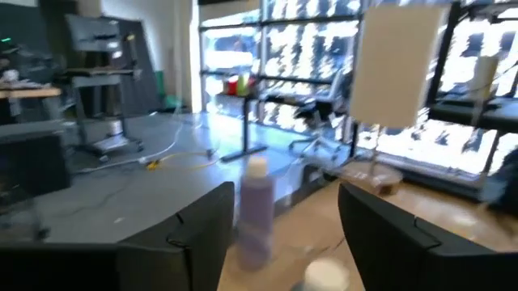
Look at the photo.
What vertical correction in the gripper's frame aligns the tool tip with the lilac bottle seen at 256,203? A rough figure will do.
down: 0.13 meters
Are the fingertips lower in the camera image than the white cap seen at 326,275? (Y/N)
N
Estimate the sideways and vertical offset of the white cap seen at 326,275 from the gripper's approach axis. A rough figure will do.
right: 0.03 meters; down: 0.08 meters
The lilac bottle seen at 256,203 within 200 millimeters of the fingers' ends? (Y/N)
N
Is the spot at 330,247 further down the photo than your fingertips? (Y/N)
Y
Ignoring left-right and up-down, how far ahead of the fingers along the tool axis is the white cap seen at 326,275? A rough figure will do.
0.04 meters
